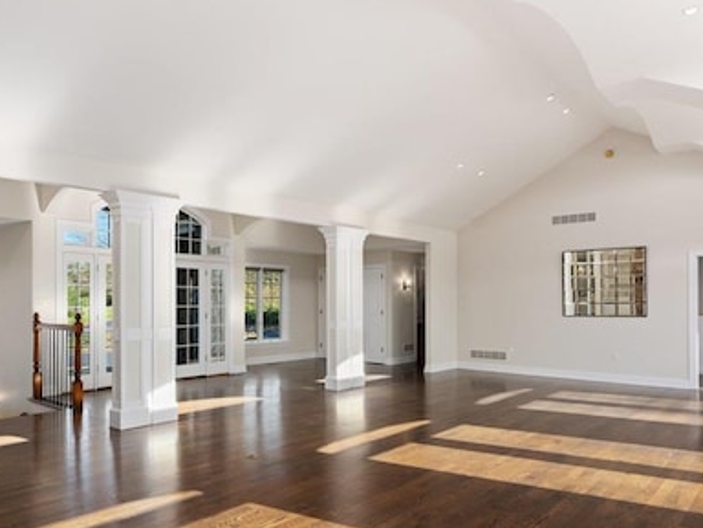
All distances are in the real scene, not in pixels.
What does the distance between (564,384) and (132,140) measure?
6768 mm

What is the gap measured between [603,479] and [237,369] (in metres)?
7.50

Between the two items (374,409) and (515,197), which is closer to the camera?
(374,409)

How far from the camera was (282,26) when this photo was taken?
4793 millimetres

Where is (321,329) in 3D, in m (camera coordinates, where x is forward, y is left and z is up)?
(12.95, 0.65, -1.47)

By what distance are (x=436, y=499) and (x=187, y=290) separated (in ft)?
23.8

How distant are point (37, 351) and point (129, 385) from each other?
9.12 feet

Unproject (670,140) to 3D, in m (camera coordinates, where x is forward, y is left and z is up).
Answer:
(7.22, -4.03, 1.55)

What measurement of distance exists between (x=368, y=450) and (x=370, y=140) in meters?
3.70

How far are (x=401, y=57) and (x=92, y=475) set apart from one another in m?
4.45

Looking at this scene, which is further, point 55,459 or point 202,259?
point 202,259

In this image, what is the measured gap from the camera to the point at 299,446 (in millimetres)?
5084

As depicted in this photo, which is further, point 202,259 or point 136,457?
point 202,259

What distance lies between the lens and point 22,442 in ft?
17.6

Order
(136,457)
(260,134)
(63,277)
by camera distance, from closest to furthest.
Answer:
1. (136,457)
2. (260,134)
3. (63,277)

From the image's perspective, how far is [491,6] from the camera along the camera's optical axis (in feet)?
16.7

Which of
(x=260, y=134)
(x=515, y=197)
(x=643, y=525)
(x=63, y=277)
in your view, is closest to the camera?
(x=643, y=525)

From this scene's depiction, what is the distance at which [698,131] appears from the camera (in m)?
6.61

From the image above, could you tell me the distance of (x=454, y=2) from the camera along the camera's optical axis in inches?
197

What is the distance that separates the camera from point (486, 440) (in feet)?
17.0

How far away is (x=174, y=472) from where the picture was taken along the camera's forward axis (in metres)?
4.34

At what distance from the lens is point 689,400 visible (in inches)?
277

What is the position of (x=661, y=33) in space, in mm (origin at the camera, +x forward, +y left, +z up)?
(4166, -2225, 1634)
